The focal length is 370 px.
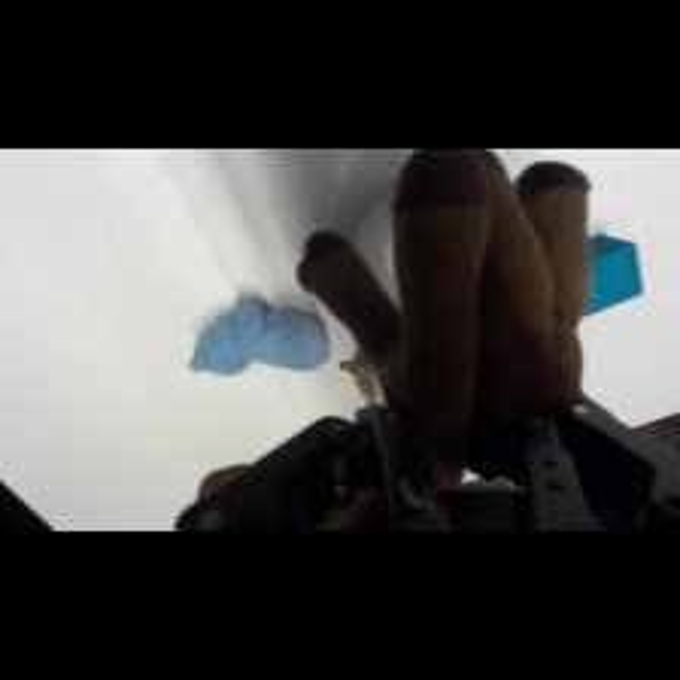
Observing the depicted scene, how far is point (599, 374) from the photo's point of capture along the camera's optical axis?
47.3cm

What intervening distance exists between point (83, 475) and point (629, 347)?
76.0 cm

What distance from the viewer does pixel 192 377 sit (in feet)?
1.53

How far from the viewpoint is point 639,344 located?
45.5 cm

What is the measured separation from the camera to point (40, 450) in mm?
512

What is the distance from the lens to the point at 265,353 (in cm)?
38.3

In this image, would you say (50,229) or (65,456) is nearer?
(50,229)

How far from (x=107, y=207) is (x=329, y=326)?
263mm

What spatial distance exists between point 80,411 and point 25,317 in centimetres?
13.6

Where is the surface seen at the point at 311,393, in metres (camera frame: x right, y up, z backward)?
(-0.039, -0.064, -0.480)

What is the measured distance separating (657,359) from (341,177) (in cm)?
45.1

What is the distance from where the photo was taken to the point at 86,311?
426 mm

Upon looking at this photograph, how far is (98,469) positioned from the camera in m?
0.53

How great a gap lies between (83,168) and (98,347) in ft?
0.66

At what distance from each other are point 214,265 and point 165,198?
0.261 ft

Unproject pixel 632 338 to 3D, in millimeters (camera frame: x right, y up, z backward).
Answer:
(358, 8, -451)

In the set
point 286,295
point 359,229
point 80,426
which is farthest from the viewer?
point 80,426

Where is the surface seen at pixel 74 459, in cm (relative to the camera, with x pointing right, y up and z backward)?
(-37.9, -16.4, -52.1)

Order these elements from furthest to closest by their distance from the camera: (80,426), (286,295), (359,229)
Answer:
(80,426) > (286,295) > (359,229)

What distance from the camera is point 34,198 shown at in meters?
0.37

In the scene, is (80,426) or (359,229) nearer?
(359,229)

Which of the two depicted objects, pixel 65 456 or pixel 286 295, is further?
pixel 65 456

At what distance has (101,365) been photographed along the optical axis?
1.499 ft
